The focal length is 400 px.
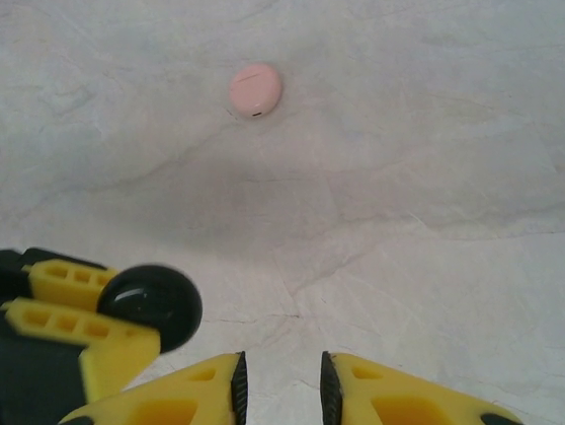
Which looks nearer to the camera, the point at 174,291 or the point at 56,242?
the point at 174,291

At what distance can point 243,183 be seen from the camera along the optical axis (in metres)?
0.353

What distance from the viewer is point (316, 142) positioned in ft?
1.113

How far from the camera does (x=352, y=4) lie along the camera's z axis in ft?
1.204

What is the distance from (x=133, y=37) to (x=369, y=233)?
0.367 meters

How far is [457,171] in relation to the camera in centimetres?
29.1

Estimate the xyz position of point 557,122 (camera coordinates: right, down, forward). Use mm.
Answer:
(190, -62, 277)

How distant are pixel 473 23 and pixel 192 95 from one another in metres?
0.259

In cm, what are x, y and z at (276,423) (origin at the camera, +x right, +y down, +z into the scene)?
(-0.4, 15.3, 28.4)

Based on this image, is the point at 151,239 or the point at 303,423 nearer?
the point at 303,423

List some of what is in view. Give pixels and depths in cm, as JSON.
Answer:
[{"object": "table", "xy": [444, 182], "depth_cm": 29.2}, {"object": "pink charging case", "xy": [256, 88], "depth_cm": 35.4}]

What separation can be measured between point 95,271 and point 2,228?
0.340m

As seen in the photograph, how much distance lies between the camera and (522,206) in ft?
0.883

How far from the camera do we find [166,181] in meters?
0.386

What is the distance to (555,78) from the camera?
0.938ft

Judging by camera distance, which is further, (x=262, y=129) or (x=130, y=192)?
(x=130, y=192)

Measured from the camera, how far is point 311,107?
1.152ft

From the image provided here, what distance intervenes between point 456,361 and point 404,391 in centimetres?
21.8
